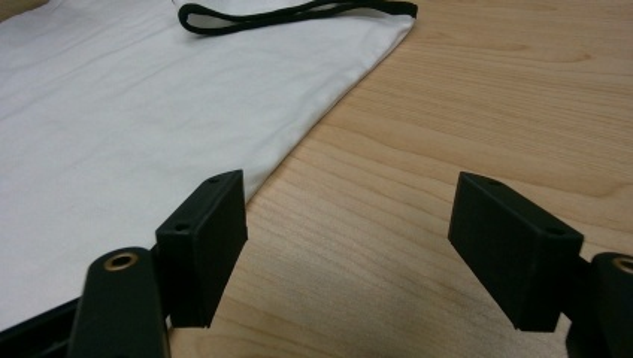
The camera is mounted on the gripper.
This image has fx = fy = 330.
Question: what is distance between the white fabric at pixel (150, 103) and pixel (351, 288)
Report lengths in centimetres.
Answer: 16.3cm

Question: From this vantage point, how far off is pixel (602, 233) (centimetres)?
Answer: 11.9cm

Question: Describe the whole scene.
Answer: A white piece of fabric with a black cord or strap lies across the left side of a light wood-grain surface. Two black gripper fingers reach in from the lower left and lower right, with nothing held between them.

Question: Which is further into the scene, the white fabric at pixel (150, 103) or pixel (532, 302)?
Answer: The white fabric at pixel (150, 103)

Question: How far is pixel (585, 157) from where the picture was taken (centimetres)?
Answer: 14.2cm

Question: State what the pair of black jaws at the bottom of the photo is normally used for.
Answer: Gripping and holding objects

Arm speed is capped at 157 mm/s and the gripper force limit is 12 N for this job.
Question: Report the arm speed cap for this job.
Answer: The arm speed is capped at 157 mm/s.

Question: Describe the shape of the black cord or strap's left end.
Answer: A narrow rounded loop

